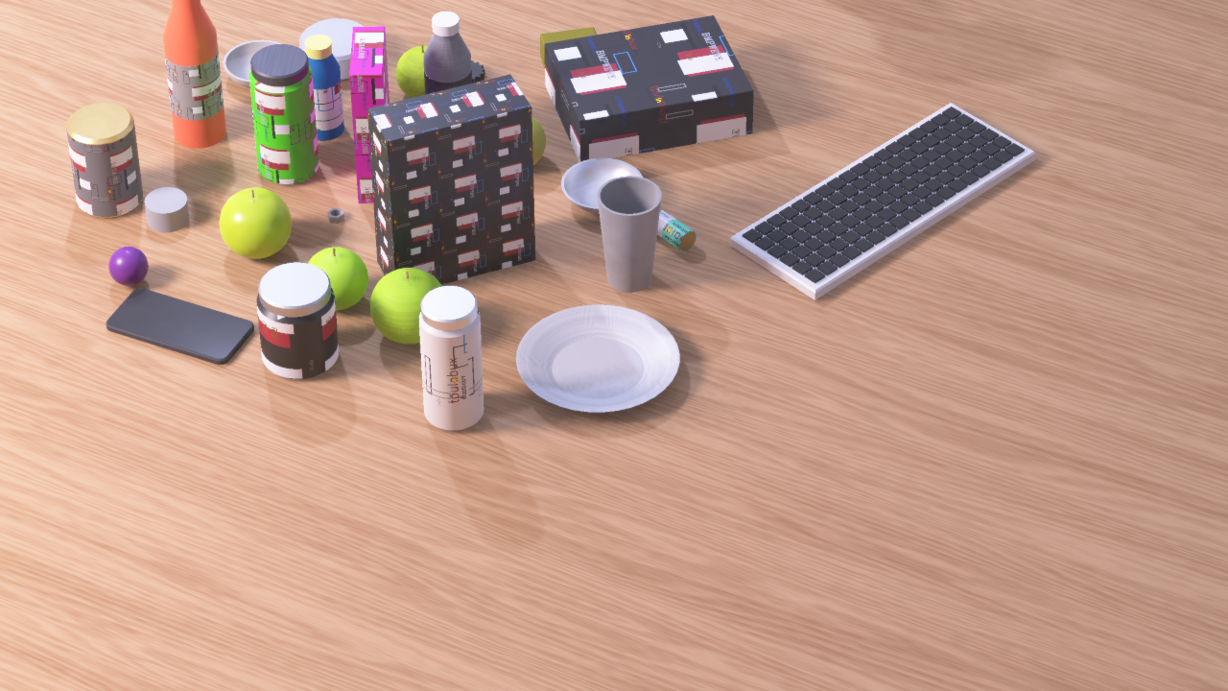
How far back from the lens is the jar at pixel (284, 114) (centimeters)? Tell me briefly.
367 centimeters, roughly.
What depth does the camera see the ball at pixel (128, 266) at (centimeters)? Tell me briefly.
I'd say 358 centimeters.
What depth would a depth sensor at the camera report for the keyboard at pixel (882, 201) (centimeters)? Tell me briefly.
369 centimeters.
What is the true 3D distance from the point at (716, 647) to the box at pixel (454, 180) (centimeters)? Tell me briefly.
The distance is about 63 centimeters.
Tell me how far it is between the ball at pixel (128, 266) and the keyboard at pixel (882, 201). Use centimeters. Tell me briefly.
83 centimeters
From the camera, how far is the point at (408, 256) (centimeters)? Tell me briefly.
About 356 centimeters from the camera.
